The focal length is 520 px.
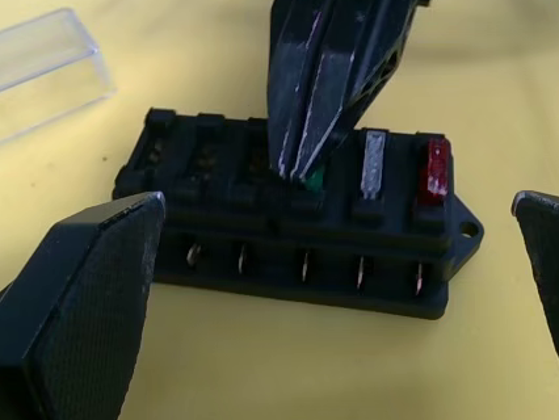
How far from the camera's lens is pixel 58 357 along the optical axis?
0.207 ft

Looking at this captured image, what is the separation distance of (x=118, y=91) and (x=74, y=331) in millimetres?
147

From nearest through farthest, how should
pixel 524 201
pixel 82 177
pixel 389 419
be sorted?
pixel 524 201
pixel 389 419
pixel 82 177

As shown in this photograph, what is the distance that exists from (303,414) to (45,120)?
13.9cm

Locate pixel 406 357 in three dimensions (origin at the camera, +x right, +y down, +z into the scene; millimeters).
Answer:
(32, 37, 130)

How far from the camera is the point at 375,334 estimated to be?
0.13 metres

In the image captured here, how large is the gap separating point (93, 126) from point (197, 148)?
0.220 feet

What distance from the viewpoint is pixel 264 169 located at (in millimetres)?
133

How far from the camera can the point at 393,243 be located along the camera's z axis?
12.4 cm

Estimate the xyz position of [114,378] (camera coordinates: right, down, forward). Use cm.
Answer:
(-2.4, 2.5, 7.9)

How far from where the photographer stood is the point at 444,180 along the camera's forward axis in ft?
0.41

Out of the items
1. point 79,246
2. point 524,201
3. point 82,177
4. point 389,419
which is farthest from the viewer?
point 82,177

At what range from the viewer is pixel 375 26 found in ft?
0.38

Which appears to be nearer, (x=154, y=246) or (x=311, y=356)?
(x=154, y=246)

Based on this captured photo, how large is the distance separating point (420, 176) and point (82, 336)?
8.8 centimetres

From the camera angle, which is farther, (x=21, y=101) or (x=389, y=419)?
(x=21, y=101)

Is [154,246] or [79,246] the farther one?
[154,246]

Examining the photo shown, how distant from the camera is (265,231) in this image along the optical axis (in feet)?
0.42

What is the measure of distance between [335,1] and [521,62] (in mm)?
100

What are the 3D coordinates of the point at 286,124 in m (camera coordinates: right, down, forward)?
(0.002, -0.020, 0.118)

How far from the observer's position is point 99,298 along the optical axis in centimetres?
7.3

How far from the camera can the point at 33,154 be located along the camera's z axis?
0.18 metres

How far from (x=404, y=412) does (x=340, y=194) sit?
0.174ft
